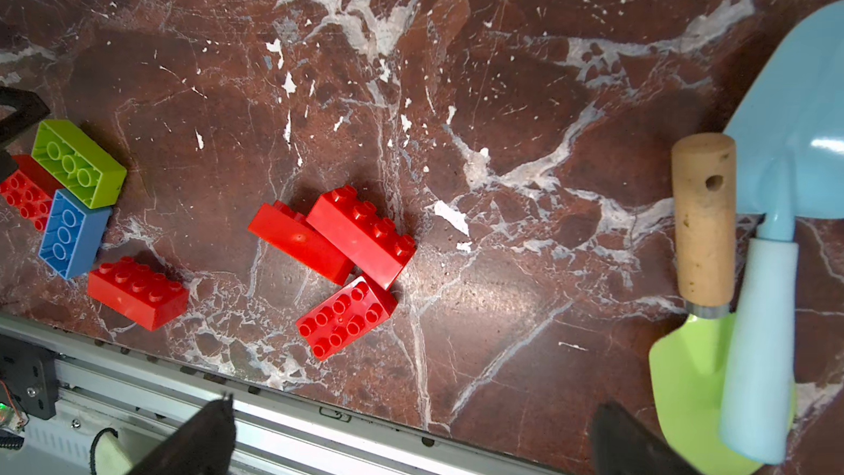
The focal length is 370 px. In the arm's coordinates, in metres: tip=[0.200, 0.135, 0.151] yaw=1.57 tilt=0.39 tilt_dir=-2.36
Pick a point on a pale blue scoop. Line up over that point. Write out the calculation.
Pale blue scoop: at (814, 122)
Going straight down, the gripper lands at: (467, 249)
Gap right in the picture ≈ 0.157 m
Gap up in the picture ≈ 0.071 m
Picture right, in the arm's axes = (cos(yaw), sin(yaw)) = (cos(1.57), sin(1.57)) = (0.001, 1.000)
Picture up, in the arm's axes = (-sin(yaw), cos(yaw)) = (-1.000, 0.001)
Move = gap right × picture right + gap up × picture up = 0.157 × (0.001, 1.000) + 0.071 × (-1.000, 0.001) = (-0.071, 0.157) m
Target = tip + move = (0.200, 0.135) + (-0.071, 0.157) = (0.129, 0.292) m
Length of the move = √((-0.071)² + 0.157²) = 0.172 m
Lined up before the move (within 0.02 m)? 0.172 ≥ 0.02, so no
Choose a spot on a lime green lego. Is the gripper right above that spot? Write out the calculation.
Lime green lego: at (67, 151)
Going straight down, the gripper lands at: (467, 249)
Gap right in the picture ≈ -0.303 m
Gap up in the picture ≈ 0.056 m
Picture right, in the arm's axes = (cos(yaw), sin(yaw)) = (cos(1.57), sin(1.57)) = (0.001, 1.000)
Picture up, in the arm's axes = (-sin(yaw), cos(yaw)) = (-1.000, 0.001)
Move = gap right × picture right + gap up × picture up = -0.303 × (0.001, 1.000) + 0.056 × (-1.000, 0.001) = (-0.056, -0.303) m
Target = tip + move = (0.200, 0.135) + (-0.056, -0.303) = (0.144, -0.168) m
Length of the move = √((-0.056)² + (-0.303)²) = 0.308 m
Lined up (within 0.02 m)? 0.308 ≥ 0.02, so no
